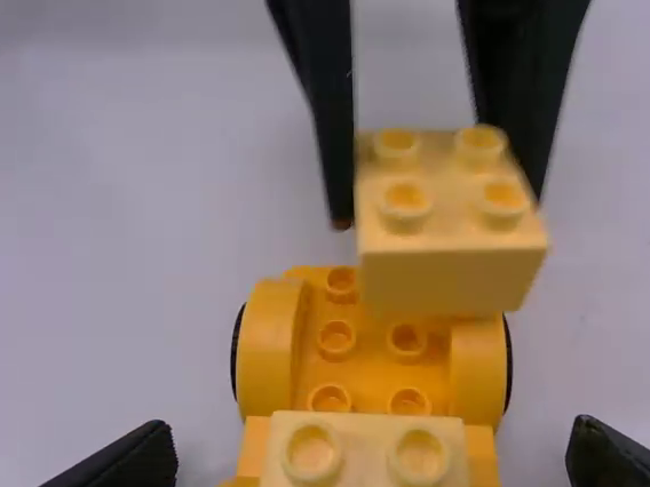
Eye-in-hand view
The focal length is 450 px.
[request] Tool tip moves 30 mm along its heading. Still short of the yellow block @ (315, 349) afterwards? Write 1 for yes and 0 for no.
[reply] 0
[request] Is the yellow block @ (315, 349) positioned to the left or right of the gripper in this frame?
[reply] left
